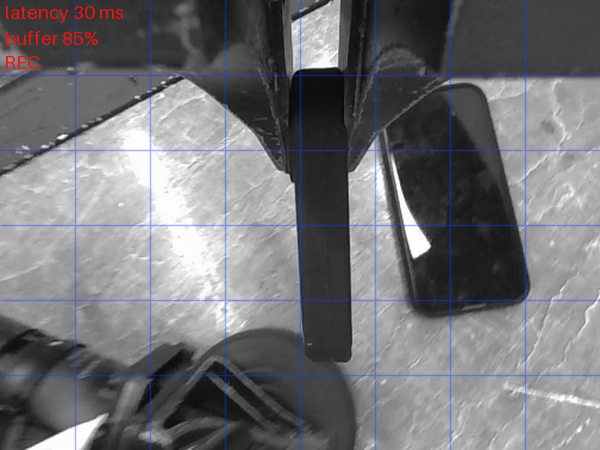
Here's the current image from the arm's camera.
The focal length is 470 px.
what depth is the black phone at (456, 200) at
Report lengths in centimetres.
30.1
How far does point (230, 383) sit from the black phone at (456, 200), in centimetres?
17.9
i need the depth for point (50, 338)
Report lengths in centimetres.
22.1
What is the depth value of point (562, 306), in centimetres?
29.5
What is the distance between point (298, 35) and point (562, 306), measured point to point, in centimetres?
26.0
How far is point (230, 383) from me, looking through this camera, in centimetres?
25.6
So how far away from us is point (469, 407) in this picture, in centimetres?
28.9
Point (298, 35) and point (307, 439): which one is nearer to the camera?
point (307, 439)
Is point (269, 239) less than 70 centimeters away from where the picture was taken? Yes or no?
yes
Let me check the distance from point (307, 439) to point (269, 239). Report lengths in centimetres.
12.8
